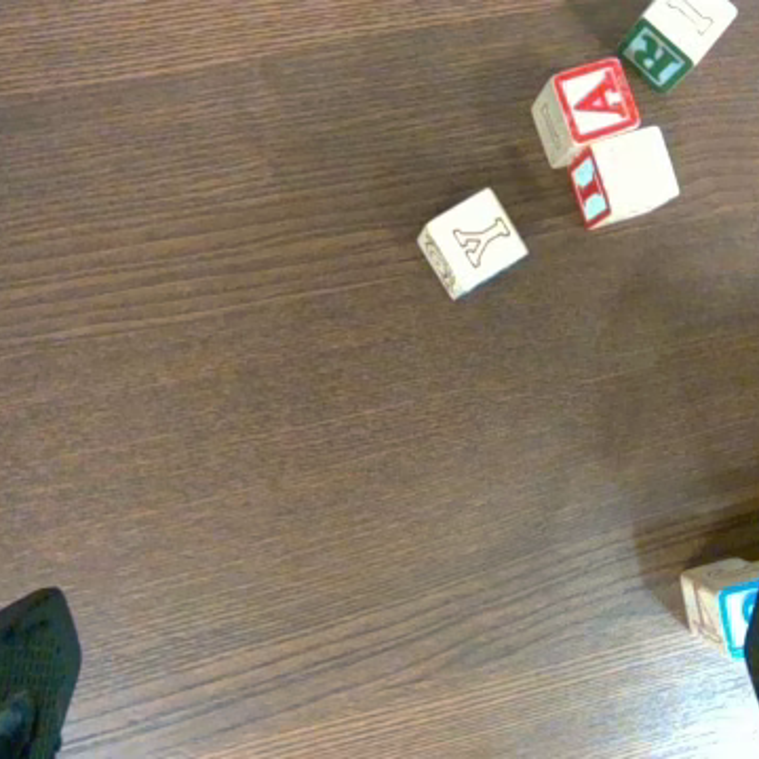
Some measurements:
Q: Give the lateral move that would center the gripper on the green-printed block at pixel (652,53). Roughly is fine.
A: 100 mm right, more or less.
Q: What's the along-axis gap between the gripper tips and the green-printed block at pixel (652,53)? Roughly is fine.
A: It's 250 mm.
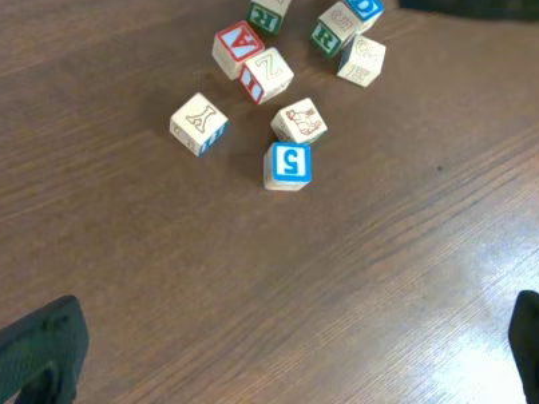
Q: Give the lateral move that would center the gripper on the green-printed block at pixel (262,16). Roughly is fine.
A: 33 mm left, more or less.
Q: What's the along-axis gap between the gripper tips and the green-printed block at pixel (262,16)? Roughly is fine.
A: It's 320 mm.
